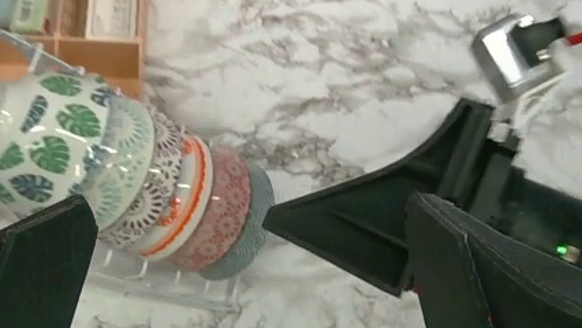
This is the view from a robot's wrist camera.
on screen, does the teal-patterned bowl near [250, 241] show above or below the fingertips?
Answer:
below
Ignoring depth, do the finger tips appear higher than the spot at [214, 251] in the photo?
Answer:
yes
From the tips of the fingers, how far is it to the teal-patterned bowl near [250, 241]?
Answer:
12.6 in
